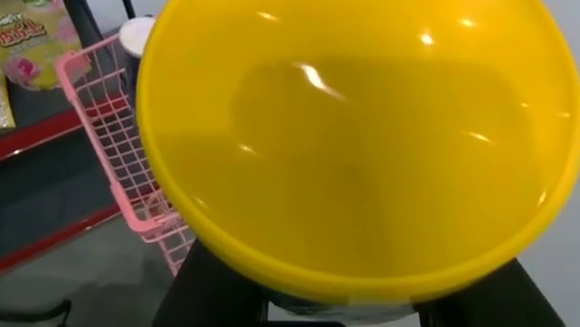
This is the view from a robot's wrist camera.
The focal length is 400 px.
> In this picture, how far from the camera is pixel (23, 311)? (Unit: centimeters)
Approx. 107.0 cm.
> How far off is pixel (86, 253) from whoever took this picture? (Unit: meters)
Approx. 1.127 m.
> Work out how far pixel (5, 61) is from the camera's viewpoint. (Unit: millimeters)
Approx. 708 mm.
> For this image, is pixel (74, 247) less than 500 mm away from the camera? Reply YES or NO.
NO.
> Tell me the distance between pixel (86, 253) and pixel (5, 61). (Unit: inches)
Approx. 23.8 in.
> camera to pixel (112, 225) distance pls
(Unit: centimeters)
Approx. 115.5 cm.
